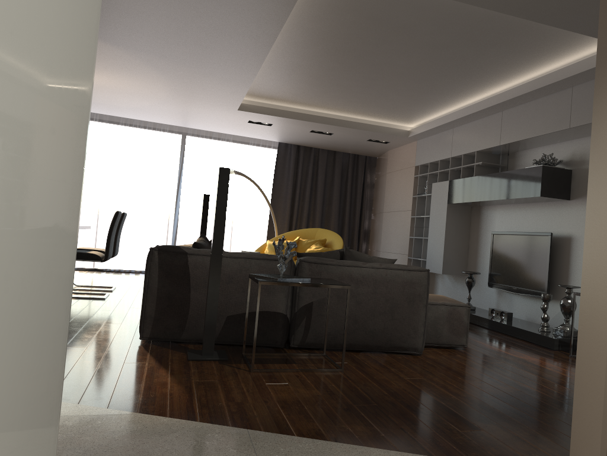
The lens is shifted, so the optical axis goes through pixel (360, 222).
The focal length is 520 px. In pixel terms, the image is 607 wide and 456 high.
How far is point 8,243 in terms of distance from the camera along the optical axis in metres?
0.78

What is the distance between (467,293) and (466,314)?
2753 millimetres

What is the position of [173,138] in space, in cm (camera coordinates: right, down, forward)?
(-326, -147, 906)

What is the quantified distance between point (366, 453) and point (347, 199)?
26.4 ft

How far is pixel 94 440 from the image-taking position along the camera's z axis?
2022mm

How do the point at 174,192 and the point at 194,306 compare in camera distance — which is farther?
the point at 174,192

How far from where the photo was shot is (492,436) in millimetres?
2437

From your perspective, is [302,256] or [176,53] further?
[176,53]

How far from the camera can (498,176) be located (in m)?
6.03

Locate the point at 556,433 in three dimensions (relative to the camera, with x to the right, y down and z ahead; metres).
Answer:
(0.96, 1.03, 2.55)

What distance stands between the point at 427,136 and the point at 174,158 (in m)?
4.42

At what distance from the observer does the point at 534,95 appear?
17.7 feet

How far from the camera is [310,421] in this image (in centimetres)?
242

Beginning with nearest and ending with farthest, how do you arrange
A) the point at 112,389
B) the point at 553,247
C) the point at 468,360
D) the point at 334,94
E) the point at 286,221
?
the point at 112,389 → the point at 468,360 → the point at 553,247 → the point at 334,94 → the point at 286,221

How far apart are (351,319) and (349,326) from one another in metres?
0.06

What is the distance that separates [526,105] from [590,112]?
98 centimetres

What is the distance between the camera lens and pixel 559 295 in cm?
546

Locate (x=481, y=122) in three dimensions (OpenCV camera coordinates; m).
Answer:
(1.50, -1.25, 6.50)

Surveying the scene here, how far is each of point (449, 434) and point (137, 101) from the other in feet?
21.1

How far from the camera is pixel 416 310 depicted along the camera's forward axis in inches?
160

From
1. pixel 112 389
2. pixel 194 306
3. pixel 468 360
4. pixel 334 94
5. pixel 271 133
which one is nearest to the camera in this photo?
pixel 112 389

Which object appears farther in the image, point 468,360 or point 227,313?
point 468,360

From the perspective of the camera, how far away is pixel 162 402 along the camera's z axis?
8.25 ft
